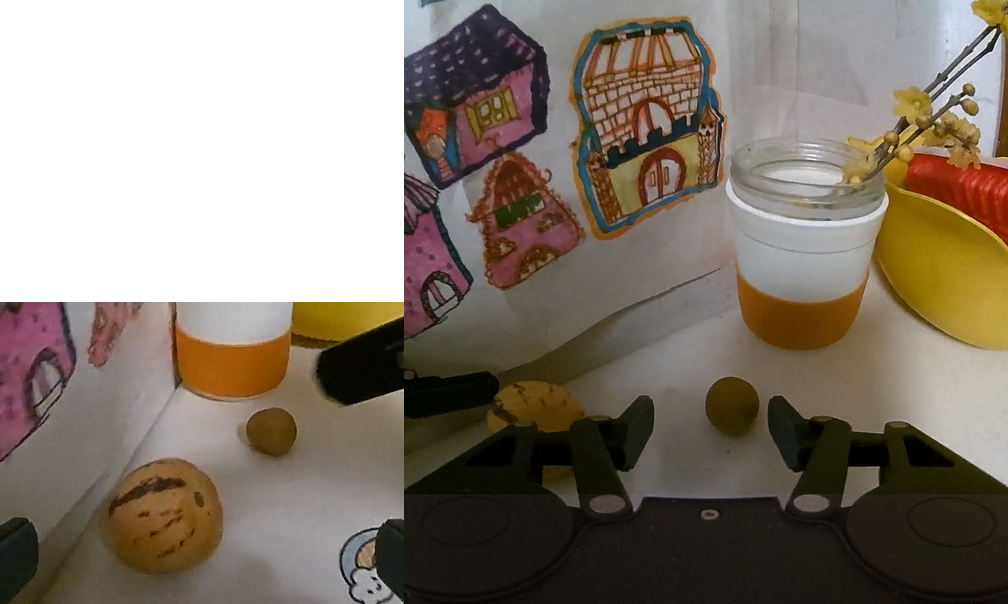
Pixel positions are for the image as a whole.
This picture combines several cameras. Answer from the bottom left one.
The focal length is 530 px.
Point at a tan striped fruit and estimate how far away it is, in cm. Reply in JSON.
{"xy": [163, 516], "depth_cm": 20.2}
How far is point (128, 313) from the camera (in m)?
0.257
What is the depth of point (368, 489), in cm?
27.2
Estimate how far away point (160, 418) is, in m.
0.333
